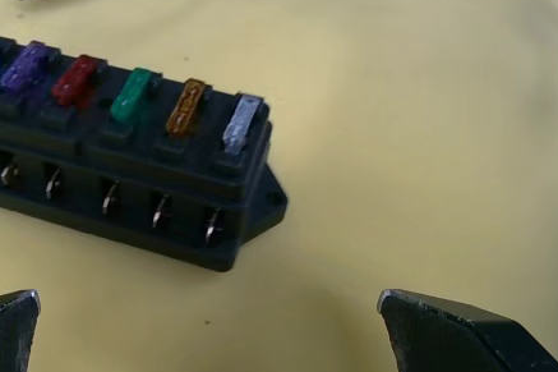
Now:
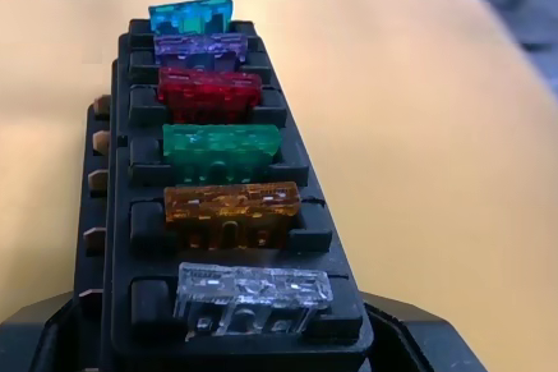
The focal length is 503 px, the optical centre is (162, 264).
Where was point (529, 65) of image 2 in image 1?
out of view
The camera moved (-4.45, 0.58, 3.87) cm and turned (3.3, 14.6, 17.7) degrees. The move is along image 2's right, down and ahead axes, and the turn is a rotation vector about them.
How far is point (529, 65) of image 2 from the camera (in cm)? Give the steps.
Match in image 1: out of view, so can't triangulate
Depth by eye ≈ 17.3 cm
